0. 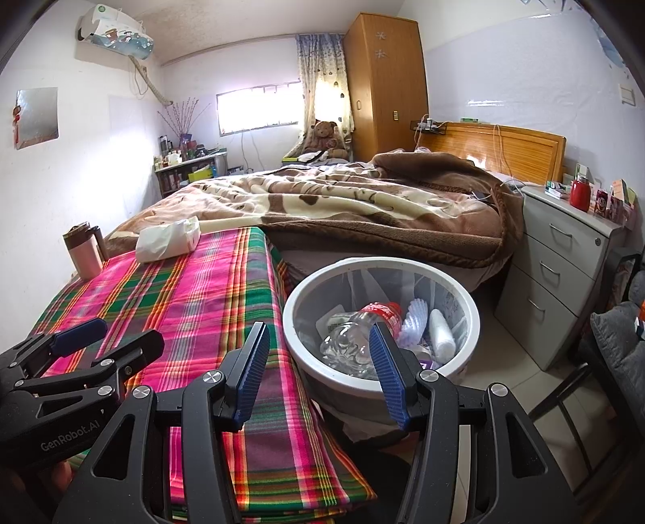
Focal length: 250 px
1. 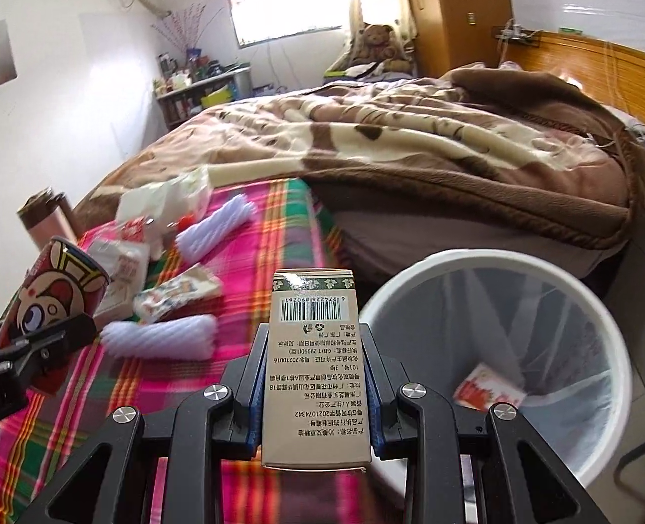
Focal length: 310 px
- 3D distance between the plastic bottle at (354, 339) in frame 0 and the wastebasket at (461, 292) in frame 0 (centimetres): 16.2
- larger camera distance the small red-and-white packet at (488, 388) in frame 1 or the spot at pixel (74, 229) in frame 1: spot at pixel (74, 229) in frame 1
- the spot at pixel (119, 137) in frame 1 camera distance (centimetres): 157.6
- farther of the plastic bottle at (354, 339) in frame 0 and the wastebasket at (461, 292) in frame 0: wastebasket
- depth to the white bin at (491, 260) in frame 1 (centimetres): 26.9
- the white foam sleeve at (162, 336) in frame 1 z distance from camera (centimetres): 21.7
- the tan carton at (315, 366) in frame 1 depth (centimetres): 8.8
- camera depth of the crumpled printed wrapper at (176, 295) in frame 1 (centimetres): 25.1
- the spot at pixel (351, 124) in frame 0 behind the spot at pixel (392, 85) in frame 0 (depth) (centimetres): 72.2
